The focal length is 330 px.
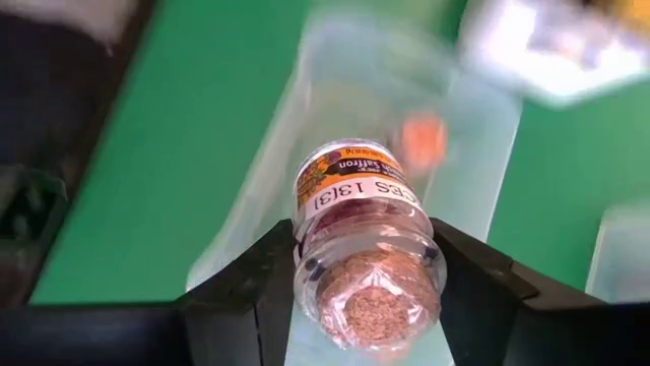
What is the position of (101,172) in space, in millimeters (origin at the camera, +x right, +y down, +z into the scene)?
(-169, -8, 249)

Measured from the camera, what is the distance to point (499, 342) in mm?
64

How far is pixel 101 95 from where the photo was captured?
0.848 ft

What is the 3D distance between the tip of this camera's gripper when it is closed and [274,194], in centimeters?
15.7

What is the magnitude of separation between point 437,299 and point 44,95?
1.010 ft

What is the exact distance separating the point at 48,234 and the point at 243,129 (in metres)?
0.156

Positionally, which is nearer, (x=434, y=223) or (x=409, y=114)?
(x=434, y=223)

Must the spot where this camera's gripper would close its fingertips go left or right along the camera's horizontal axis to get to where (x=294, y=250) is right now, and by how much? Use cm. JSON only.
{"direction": "left", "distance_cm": 1.9}

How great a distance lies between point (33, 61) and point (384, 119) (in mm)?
281

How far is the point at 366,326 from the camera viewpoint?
3.02 inches

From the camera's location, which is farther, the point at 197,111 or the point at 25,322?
the point at 197,111

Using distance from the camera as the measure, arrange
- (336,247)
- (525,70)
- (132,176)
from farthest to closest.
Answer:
1. (525,70)
2. (132,176)
3. (336,247)

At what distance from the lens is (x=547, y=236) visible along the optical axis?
28.0 centimetres

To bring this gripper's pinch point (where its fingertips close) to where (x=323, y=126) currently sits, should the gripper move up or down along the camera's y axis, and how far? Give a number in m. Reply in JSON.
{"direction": "up", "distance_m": 0.065}

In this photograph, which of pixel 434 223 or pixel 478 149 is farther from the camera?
pixel 478 149

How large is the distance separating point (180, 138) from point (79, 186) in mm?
80

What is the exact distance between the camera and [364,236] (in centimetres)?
7.8

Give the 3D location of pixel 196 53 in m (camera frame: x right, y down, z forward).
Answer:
(-0.108, -0.109, 0.277)

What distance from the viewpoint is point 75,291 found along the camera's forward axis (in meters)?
0.230

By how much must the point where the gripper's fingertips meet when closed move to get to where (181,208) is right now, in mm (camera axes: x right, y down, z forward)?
(-119, 2, 141)

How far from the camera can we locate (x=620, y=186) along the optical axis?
299 millimetres

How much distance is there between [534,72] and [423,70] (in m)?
0.092

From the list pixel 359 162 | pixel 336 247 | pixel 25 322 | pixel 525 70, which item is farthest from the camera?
pixel 525 70

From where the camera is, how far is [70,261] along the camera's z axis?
0.234 m

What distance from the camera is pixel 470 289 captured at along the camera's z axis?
0.073m

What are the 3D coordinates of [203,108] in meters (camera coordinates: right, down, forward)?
(-0.098, -0.060, 0.268)

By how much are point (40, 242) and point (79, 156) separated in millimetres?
66
